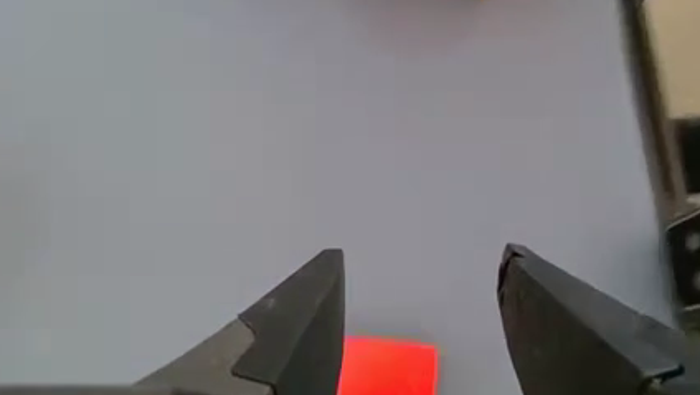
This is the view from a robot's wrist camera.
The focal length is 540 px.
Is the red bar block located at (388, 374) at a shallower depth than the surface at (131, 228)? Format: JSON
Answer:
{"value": true}
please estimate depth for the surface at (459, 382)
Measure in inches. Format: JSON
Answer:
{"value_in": 10.4}
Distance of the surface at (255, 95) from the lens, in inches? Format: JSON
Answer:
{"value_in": 12.8}
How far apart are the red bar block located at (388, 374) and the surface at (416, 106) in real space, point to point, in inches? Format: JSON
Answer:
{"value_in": 6.0}
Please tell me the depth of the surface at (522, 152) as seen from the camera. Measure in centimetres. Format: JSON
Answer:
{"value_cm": 30.5}
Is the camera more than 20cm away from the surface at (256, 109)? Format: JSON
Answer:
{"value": true}
